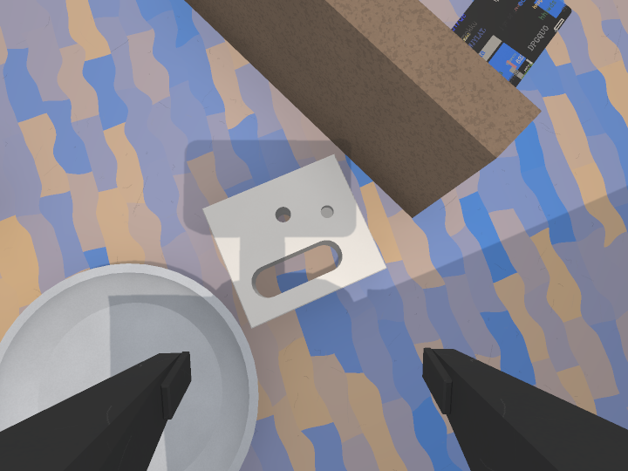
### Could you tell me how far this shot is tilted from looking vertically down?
9°

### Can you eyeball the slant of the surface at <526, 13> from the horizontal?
0°

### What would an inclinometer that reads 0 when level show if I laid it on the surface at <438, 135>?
90°

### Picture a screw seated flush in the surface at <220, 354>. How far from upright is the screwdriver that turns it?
29°

